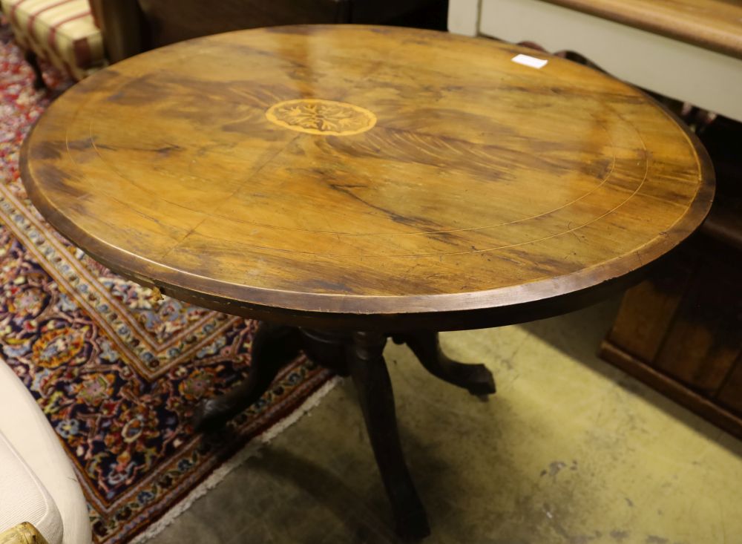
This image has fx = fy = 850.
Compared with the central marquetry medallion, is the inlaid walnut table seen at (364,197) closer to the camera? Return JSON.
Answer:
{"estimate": true}
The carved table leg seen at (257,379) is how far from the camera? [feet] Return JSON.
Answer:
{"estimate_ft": 5.3}
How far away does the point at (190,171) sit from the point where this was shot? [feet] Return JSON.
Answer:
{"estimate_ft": 3.9}
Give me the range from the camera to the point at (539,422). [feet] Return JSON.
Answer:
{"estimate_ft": 5.6}
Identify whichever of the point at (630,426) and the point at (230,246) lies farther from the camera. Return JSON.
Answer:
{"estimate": "point at (630,426)"}
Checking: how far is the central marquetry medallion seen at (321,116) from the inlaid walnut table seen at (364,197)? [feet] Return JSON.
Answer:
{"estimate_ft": 0.8}
